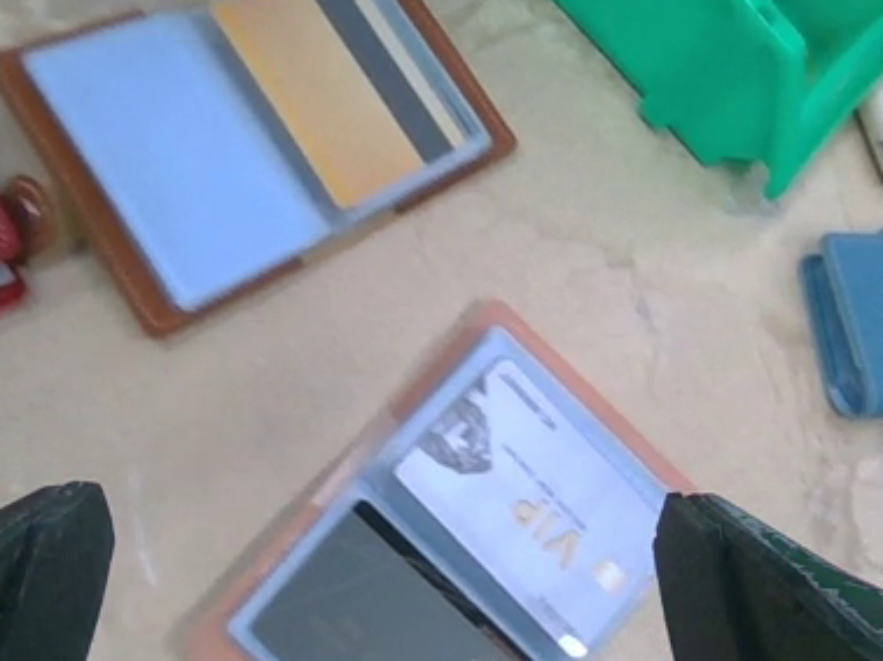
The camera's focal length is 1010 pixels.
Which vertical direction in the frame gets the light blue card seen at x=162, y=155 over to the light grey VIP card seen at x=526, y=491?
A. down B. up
A
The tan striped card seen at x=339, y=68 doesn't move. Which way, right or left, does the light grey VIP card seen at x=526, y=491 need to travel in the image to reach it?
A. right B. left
B
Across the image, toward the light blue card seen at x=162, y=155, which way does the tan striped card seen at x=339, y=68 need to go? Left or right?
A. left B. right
A
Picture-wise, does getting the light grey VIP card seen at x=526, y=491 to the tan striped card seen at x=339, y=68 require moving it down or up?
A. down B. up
B
